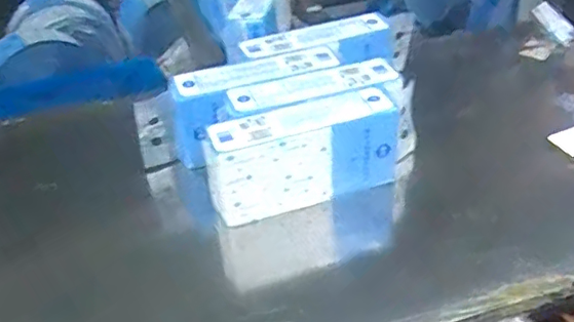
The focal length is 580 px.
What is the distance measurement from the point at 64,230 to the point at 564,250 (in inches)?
48.00

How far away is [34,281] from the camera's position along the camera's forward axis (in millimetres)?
1599

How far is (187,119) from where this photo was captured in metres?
1.036

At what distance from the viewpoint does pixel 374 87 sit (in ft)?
3.306

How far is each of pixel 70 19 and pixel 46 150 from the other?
1.281 metres

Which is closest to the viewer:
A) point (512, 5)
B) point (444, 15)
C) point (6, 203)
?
point (6, 203)

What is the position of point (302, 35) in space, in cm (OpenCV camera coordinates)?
(3.1, -25.3, 117.0)

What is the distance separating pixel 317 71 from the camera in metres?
1.059

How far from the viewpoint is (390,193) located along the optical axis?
1.036 metres

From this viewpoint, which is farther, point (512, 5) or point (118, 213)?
point (512, 5)

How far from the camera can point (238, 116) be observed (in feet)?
3.171

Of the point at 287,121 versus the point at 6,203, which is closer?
the point at 287,121

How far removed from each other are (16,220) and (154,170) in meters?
0.551

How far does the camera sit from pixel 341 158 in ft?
3.164

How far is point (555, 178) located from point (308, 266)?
0.599 meters

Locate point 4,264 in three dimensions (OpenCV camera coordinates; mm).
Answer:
(-724, 265, 1517)

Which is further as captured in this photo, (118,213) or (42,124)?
(118,213)

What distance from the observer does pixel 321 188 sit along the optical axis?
98.3cm

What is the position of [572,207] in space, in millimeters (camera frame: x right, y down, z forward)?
(606, 99, 1220)

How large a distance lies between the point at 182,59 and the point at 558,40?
1.013 metres

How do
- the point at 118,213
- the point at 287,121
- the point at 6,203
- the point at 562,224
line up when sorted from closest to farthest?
the point at 287,121
the point at 562,224
the point at 6,203
the point at 118,213

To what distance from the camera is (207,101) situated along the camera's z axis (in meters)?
1.021

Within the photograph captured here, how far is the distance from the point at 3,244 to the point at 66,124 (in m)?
0.398
